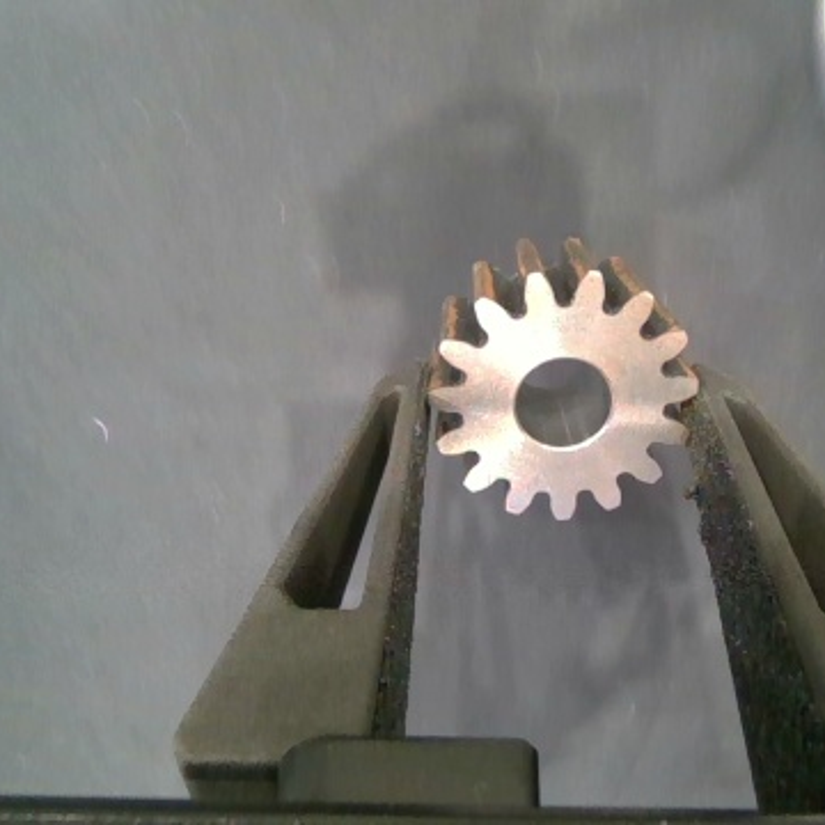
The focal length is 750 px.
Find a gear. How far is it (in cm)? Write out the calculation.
Pixel: (567, 436)
Edge pixels: (439, 352), (665, 405)
Apparent span = √((665 - 439)² + (405 - 352)²) = 232 px
Real span ≈ 3.5 cm
Distance = focal length · real span / apparent span = 750 · 3.5 / 232 = 11.3 cm
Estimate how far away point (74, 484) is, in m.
0.189
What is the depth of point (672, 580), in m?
0.208
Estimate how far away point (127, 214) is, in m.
0.171
